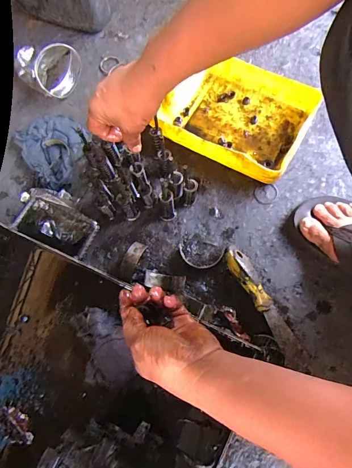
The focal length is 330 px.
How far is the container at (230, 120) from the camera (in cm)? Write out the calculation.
Opposite edges: (173, 89), (299, 147)
Physical size ≈ 24.8 cm
Size in pixels = √((299 - 173)² + (147 - 89)²) = 139 px
Distance from the camera = focal length · physical size / size in pixels = 330 · 24.8 / 139 = 58.9 cm
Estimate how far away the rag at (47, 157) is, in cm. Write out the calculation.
Opposite edges: (29, 123), (71, 183)
Physical size ≈ 13.5 cm
Size in pixels = √((71 - 29)² + (183 - 123)²) = 73 px
Distance from the camera = focal length · physical size / size in pixels = 330 · 13.5 / 73 = 61.0 cm
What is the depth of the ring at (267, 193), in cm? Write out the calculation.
Opposite edges: (253, 194), (278, 194)
Physical size ≈ 4.4 cm
Size in pixels = 278 - 253 = 25 px
Distance from the camera = focal length · physical size / size in pixels = 330 · 4.4 / 25 = 58.1 cm
